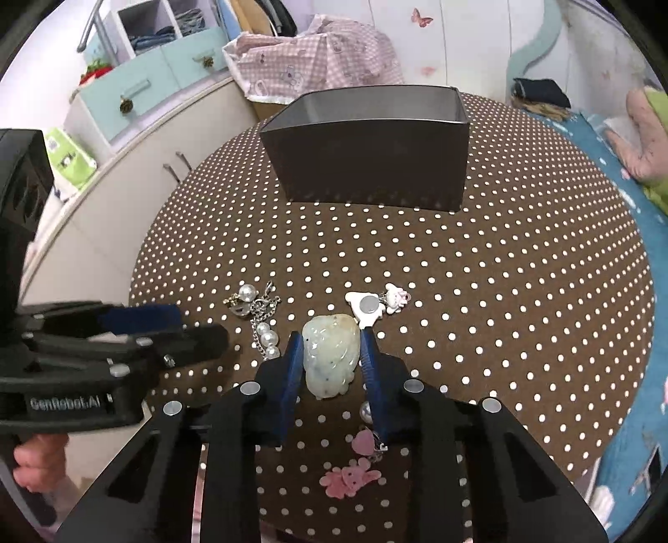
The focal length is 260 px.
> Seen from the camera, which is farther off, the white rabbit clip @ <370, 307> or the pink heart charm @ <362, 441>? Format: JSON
{"value": "white rabbit clip"}
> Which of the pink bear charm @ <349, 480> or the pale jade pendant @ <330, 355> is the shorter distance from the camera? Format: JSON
{"value": "pink bear charm"}
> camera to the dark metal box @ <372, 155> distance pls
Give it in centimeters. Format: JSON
{"value_cm": 15.0}
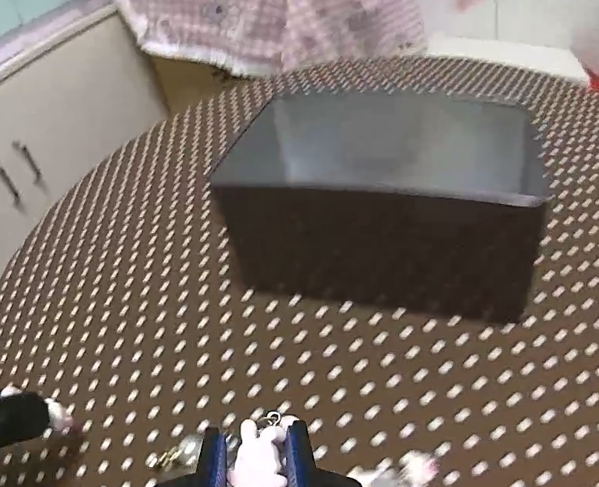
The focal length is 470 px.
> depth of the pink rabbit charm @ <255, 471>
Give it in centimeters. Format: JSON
{"value_cm": 11.7}
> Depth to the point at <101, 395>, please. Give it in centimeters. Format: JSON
{"value_cm": 21.1}
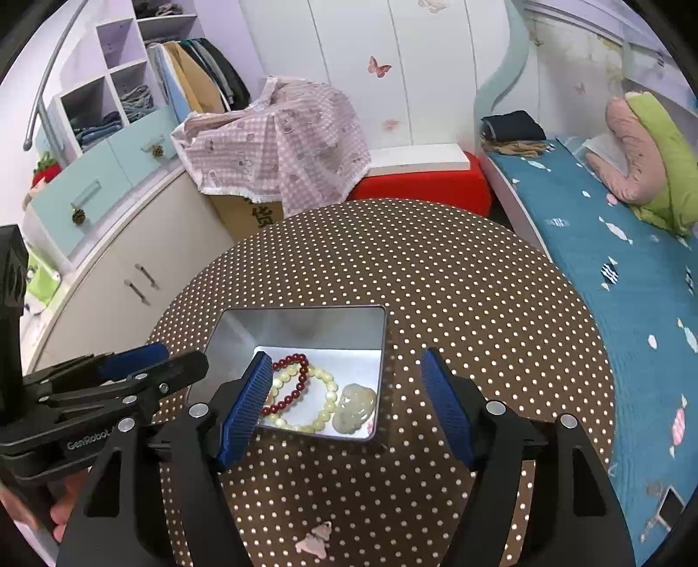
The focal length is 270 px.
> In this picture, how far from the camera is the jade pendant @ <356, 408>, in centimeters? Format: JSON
{"value_cm": 19.8}
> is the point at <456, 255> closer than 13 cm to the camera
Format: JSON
{"value": false}
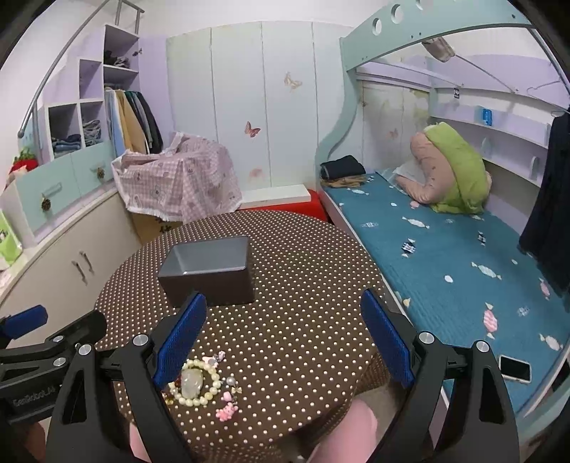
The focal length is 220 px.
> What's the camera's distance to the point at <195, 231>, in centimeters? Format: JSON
{"value_cm": 55.1}
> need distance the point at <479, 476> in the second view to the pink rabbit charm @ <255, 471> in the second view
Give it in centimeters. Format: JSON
{"value_cm": 9.2}
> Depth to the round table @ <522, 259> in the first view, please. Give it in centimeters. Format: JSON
{"value_cm": 12.9}
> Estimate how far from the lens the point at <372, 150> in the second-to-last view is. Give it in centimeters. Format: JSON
{"value_cm": 141.4}
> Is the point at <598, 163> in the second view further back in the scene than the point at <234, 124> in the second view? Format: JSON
{"value": false}
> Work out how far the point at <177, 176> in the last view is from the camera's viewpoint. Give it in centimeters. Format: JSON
{"value_cm": 95.8}
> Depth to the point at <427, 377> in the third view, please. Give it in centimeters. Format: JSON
{"value_cm": 10.8}
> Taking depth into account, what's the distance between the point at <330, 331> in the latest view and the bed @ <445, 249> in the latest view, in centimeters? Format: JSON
{"value_cm": 89.1}
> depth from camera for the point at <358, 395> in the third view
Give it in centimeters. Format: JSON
{"value_cm": 20.6}
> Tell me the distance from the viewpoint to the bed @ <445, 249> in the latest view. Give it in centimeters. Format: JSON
{"value_cm": 81.7}
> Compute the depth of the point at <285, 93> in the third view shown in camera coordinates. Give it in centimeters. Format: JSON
{"value_cm": 107.0}
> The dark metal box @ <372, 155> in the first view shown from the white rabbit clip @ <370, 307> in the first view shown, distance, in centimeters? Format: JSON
{"value_cm": 9.5}
